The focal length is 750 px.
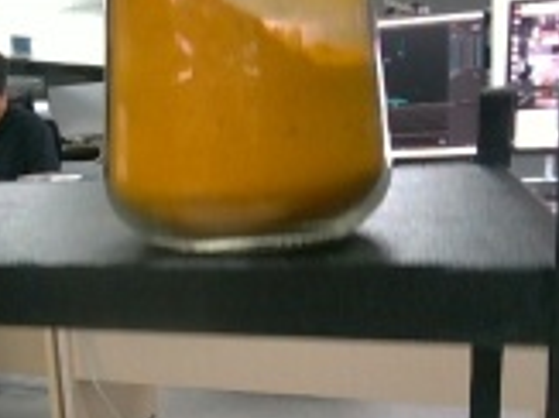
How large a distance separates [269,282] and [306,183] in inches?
1.07

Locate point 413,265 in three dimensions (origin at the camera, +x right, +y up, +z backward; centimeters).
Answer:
(2.1, -0.9, -12.7)

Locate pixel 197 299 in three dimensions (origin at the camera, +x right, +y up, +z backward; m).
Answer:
(-0.015, -0.017, -0.135)

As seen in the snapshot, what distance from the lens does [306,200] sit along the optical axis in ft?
0.496

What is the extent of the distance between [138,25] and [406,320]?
0.079 meters

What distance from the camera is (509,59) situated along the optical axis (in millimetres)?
1827

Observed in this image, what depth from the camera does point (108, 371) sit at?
63.58 inches

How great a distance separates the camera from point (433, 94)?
1.974 metres

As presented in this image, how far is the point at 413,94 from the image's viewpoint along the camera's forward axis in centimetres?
198.0

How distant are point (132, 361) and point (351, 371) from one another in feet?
1.545

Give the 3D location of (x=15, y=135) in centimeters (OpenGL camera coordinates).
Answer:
(-82.3, 23.2, -225.8)

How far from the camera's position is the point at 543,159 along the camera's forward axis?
1.810 metres

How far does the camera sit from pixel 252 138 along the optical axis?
148 mm

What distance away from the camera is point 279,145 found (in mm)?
149

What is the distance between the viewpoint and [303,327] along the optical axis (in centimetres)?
13.1
